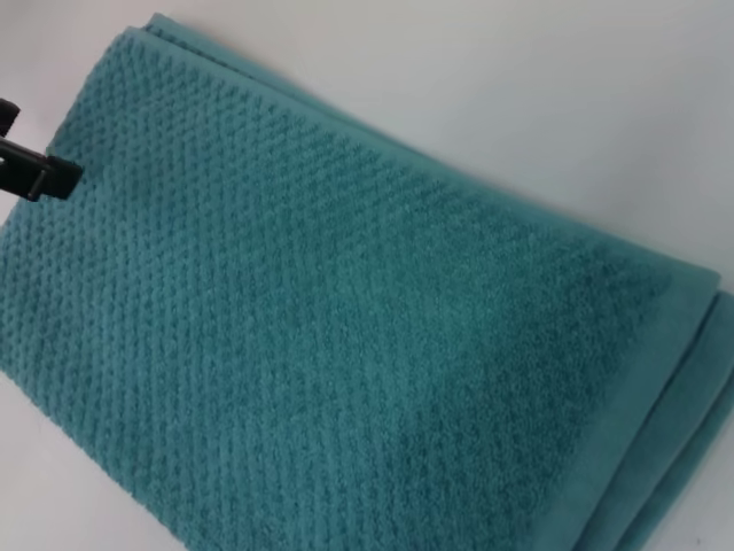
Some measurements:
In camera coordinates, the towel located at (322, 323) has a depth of 11 inches.
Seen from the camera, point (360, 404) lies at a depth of 11 inches.
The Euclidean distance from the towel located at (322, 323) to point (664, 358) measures 5 inches.
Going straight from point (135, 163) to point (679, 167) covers 9 inches.
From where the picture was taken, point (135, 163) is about 13 inches away.
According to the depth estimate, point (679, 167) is 10 inches from the camera.
